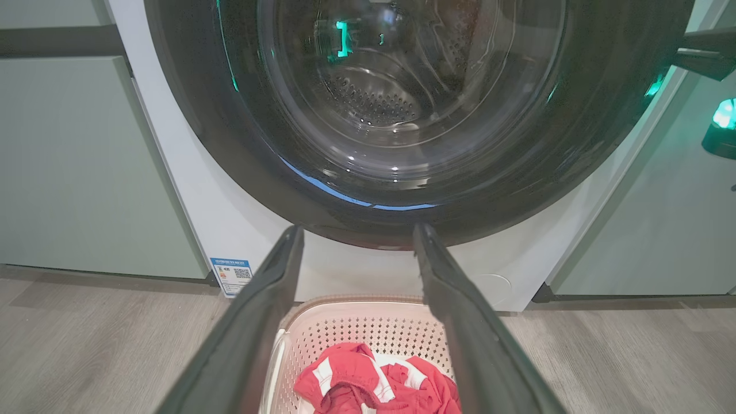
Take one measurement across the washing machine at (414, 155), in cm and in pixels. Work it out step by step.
True span ≈ 61.2 cm
Edges: (162, 155), (630, 155)
Apparent span = 630 − 162 = 468 px
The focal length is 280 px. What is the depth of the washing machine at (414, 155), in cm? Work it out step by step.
Depth = focal length × true span / apparent span = 280 × 61.2 / 468 = 36.6 cm
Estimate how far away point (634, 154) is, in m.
0.359
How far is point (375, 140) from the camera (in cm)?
38.0
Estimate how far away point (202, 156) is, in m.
0.368
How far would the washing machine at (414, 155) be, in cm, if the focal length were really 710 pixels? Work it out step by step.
Depth = focal length × true span / apparent span = 710 × 61.2 / 468 = 92.8 cm
